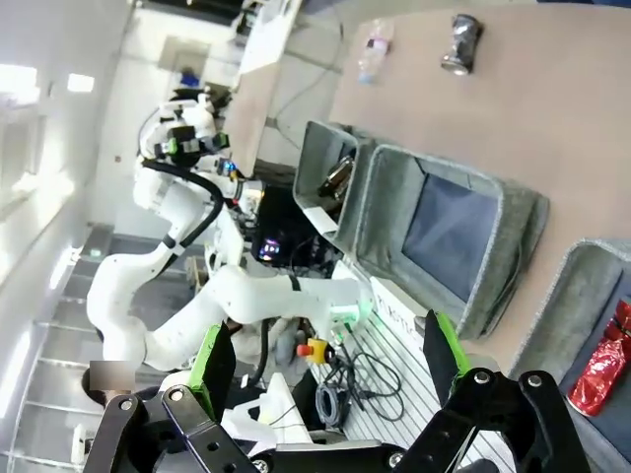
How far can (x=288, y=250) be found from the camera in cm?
276.8

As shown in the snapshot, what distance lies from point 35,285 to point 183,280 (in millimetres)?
2317

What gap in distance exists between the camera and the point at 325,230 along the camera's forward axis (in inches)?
30.99

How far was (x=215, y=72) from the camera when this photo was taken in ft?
17.49

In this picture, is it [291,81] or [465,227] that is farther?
[291,81]

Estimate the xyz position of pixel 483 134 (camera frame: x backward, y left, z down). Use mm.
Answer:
(-511, -267, -175)

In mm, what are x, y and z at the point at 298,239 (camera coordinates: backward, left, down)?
(-2605, 129, -29)

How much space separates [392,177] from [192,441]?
1.934 feet

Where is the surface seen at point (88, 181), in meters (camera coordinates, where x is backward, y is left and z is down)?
(-4.776, 3.567, -0.974)

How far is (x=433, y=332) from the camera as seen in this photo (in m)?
0.14

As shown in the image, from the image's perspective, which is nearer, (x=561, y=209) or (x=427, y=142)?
(x=561, y=209)

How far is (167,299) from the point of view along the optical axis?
4.64m

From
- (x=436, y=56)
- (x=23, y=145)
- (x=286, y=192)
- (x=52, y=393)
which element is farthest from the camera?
(x=52, y=393)

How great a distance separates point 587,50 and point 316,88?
7.830 ft

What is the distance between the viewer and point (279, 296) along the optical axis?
91.9 centimetres

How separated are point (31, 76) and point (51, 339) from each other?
110.04 inches

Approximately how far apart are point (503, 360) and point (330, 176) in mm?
575

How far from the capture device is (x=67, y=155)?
11.850 ft

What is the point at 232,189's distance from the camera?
198.9cm

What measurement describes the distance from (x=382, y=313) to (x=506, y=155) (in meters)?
0.33

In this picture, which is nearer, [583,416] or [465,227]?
[583,416]

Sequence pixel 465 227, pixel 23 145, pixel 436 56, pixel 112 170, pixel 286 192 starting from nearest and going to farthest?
1. pixel 465 227
2. pixel 436 56
3. pixel 286 192
4. pixel 23 145
5. pixel 112 170

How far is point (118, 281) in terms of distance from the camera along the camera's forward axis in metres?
0.72
